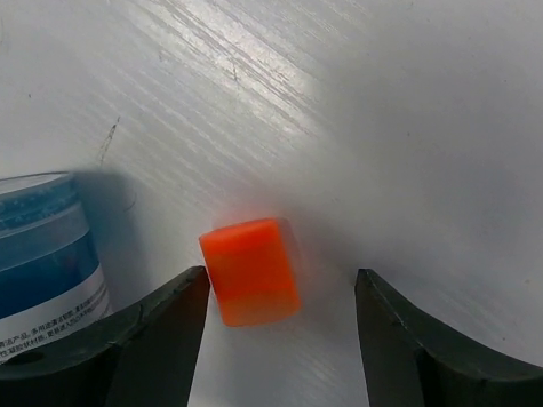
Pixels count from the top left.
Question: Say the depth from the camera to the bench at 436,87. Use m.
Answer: 0.132m.

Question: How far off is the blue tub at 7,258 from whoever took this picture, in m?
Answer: 0.111m.

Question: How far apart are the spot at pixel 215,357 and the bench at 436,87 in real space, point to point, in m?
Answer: 0.118m.

